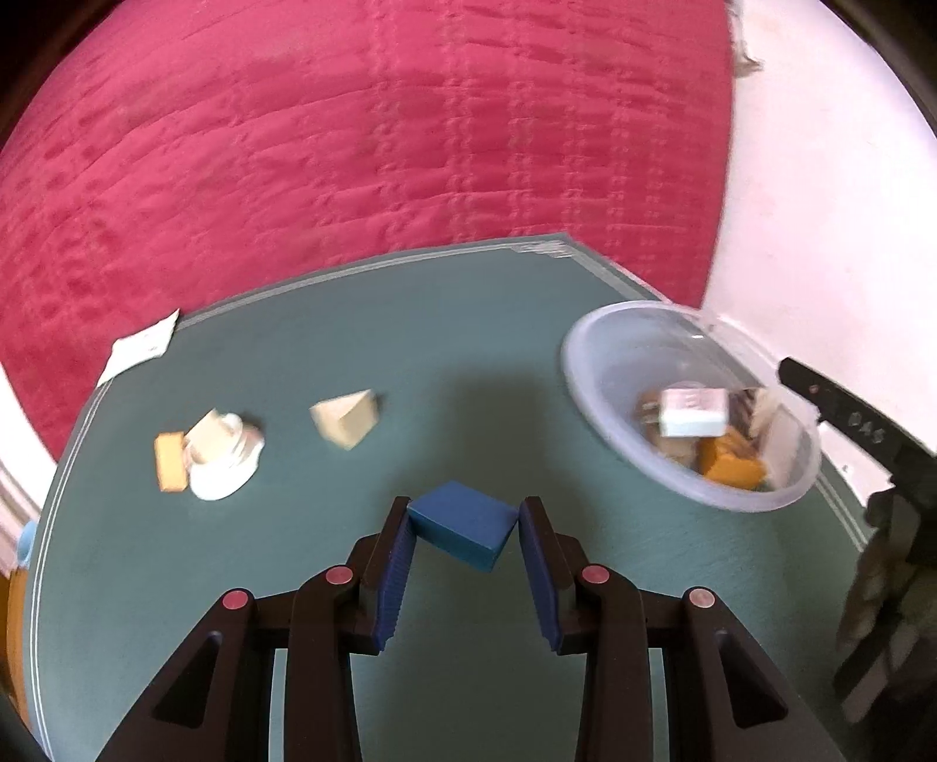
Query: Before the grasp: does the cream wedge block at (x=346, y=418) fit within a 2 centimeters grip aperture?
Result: no
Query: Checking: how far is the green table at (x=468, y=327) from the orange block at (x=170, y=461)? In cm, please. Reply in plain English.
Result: Somewhere around 28.7 centimeters.
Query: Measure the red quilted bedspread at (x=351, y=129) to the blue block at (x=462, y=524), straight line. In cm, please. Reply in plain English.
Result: Roughly 51.0 centimeters in a straight line.
